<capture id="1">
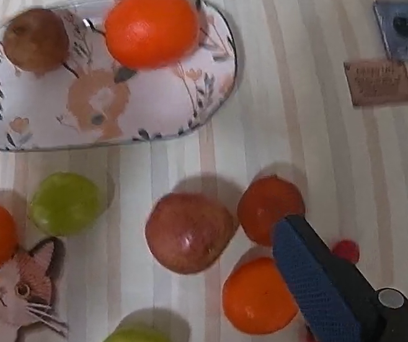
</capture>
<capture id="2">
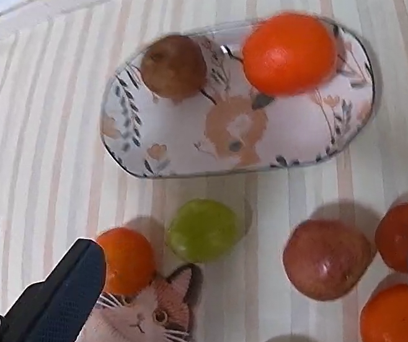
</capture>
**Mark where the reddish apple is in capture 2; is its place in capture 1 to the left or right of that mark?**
Left

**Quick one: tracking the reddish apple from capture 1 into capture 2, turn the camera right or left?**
Right

